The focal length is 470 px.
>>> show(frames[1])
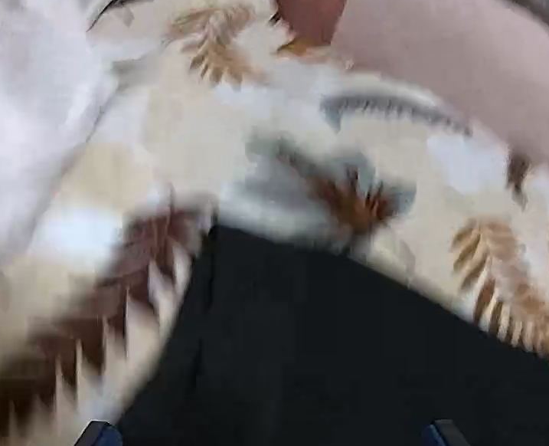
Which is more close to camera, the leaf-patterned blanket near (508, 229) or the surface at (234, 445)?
the surface at (234, 445)
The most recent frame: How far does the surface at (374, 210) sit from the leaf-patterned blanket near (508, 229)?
154 millimeters
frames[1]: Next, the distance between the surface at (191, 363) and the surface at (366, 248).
159 millimeters
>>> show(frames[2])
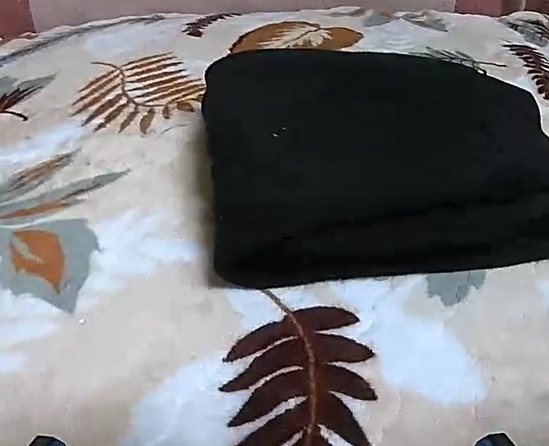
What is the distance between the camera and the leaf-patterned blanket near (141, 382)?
162 millimeters
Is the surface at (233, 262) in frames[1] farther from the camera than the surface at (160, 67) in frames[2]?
no
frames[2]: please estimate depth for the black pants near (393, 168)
202 millimeters
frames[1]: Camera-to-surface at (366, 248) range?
320 millimeters
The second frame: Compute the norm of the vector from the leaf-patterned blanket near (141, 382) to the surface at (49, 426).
39 millimeters
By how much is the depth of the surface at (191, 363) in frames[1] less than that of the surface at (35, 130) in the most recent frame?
110 millimeters
